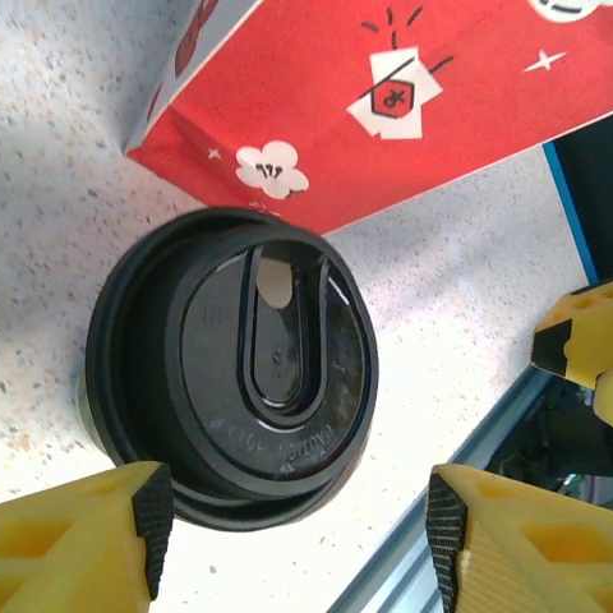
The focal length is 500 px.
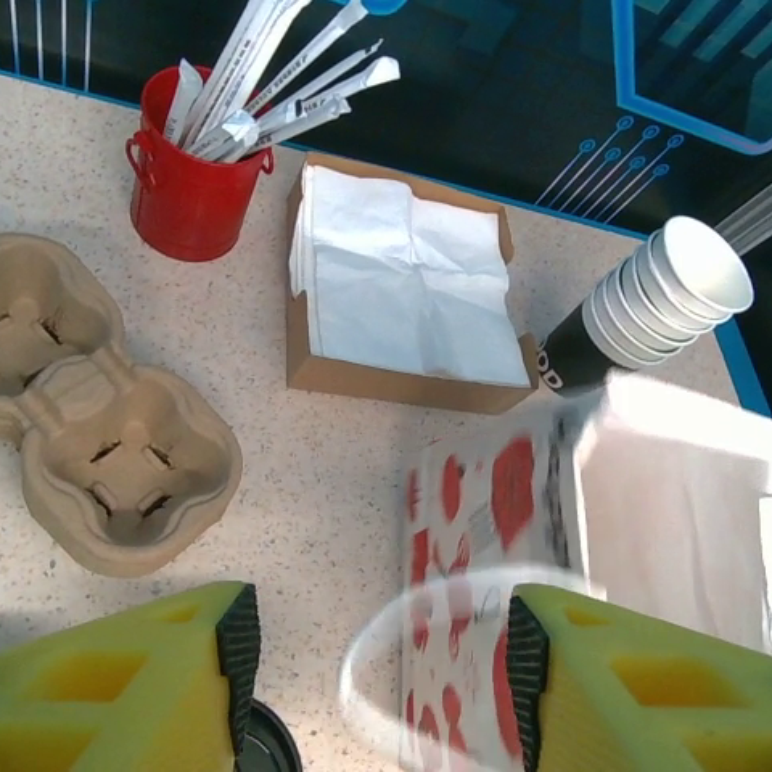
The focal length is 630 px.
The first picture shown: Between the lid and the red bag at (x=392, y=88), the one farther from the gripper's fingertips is the red bag.
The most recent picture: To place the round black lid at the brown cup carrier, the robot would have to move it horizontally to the left in the image.
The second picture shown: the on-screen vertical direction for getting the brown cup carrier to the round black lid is down
